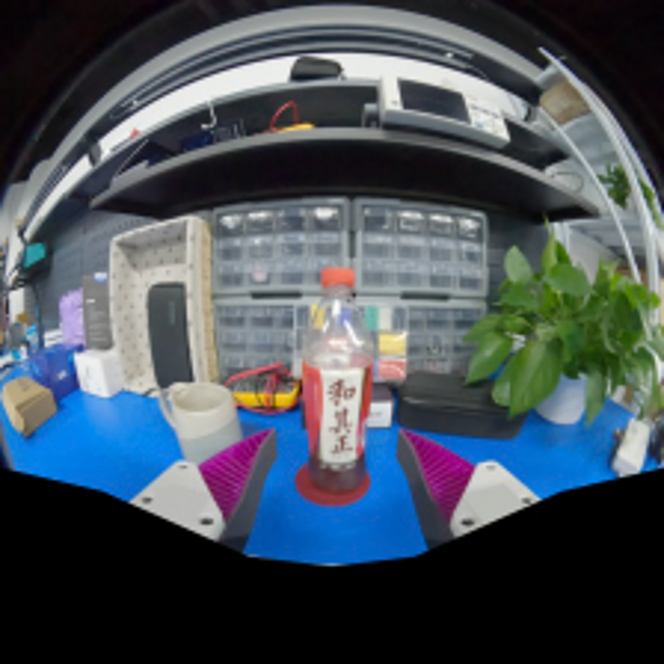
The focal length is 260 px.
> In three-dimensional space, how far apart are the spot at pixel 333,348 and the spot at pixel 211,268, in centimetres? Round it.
39 centimetres
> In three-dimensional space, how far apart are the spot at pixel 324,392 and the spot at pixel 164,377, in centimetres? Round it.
40 centimetres
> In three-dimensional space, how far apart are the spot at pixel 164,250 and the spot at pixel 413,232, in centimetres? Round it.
51 centimetres
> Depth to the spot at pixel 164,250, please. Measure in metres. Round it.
0.45 metres
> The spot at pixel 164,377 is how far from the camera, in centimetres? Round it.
43 centimetres
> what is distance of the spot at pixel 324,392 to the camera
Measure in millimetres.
201 millimetres
